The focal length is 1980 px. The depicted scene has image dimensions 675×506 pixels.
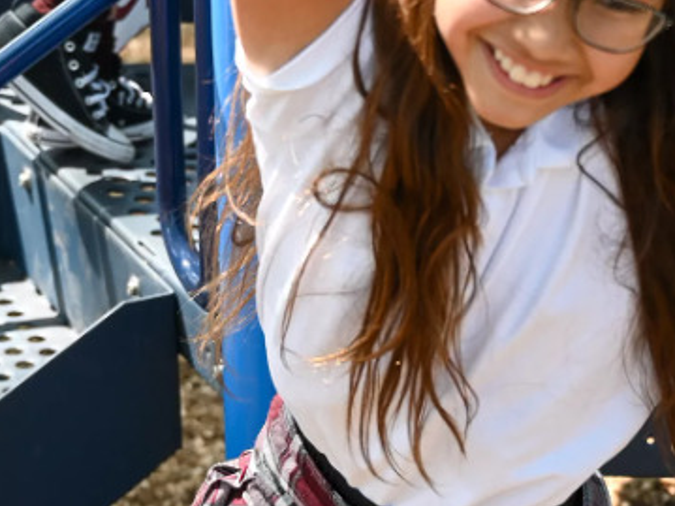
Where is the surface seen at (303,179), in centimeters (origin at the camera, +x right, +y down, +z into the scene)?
(-3, -6, 164)

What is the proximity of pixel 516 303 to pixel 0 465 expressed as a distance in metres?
0.83

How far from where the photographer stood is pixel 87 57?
2.65 m

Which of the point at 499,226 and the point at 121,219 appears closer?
the point at 499,226

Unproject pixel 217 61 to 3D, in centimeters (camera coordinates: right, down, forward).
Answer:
(-13, -21, 213)

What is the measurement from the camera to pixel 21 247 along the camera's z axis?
9.29 ft

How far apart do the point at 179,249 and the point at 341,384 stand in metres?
0.63

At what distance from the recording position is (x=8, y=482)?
2273mm

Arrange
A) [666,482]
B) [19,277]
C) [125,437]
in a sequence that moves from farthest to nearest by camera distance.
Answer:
[666,482]
[19,277]
[125,437]

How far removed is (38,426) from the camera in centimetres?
227

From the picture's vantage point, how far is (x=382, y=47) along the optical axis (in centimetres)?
161

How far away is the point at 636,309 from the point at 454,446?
0.19 metres

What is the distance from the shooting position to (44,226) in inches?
106

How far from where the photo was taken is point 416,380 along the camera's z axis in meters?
1.64

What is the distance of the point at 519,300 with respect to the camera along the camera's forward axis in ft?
5.39

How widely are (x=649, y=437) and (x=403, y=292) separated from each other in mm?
511

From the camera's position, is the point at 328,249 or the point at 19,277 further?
the point at 19,277

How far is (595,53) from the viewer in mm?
1505

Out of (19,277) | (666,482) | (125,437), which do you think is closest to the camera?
(125,437)

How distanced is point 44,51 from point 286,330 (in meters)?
0.74

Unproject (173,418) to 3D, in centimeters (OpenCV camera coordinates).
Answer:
(-20, 20, 238)

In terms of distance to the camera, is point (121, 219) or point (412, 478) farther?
point (121, 219)

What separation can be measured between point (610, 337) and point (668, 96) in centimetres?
21
